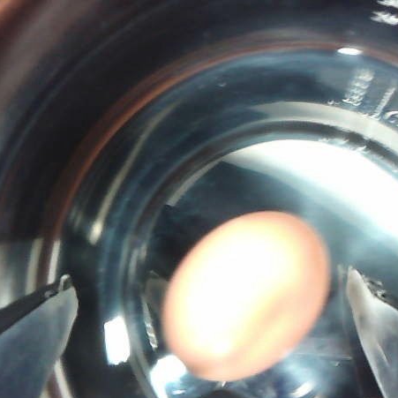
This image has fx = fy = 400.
From fingertips to the egg at pixel x=245, y=292, what's the distance (centimetres)? -> 3
